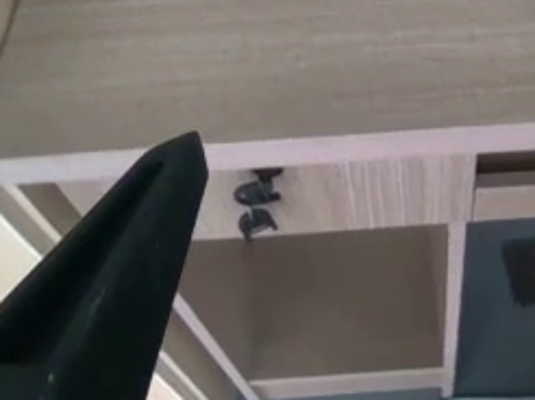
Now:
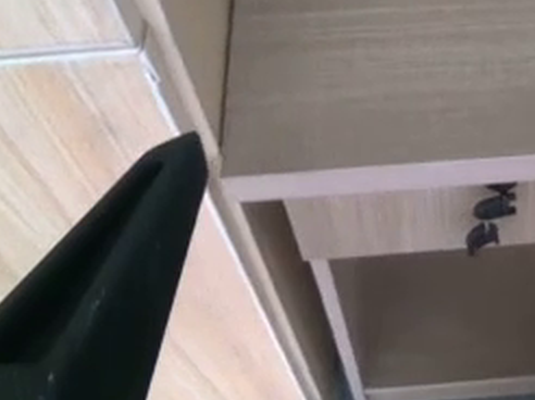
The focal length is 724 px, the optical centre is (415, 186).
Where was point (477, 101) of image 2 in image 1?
[230, 87]
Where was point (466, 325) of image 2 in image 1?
[357, 318]
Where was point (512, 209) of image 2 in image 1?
[276, 195]
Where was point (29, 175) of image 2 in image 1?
out of view
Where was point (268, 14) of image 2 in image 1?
[50, 4]
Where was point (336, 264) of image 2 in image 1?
hidden
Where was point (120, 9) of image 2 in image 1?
out of view
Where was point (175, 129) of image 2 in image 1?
out of view
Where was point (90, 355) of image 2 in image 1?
on the gripper
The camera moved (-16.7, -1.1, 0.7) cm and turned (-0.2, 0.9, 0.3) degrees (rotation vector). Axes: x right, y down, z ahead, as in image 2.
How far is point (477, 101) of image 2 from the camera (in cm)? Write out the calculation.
Same point in image 1: (230, 87)
Lens distortion: small
With the camera's turn undone = (230, 87) rotated by (0.2, -0.9, -0.3) degrees = (217, 85)
Shift in x = 217 - 477 = -260 px
Pixels from centre = 217 - 415 = -198 px
Depth = (focal length * move right - pixels from centre * move ahead) / shift = (724 * (-16.7) - (-198) * 0.7) / (-260) = (-12090.8 - (-138.6)) / (-260) = -11952.2 / (-260) = 46.0 cm
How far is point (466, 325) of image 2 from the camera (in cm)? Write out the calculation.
Same point in image 1: (357, 318)
Lens distortion: small
With the camera's turn undone = (357, 318) rotated by (0.2, -0.9, -0.3) degrees = (346, 316)
Shift in x = 346 - 466 = -120 px
Pixels from centre = 346 - 415 = -69 px
Depth = (focal length * move right - pixels from centre * move ahead) / shift = (724 * (-16.7) - (-69) * 0.7) / (-120) = (-12090.8 - (-48.3)) / (-120) = -12042.5 / (-120) = 100.4 cm
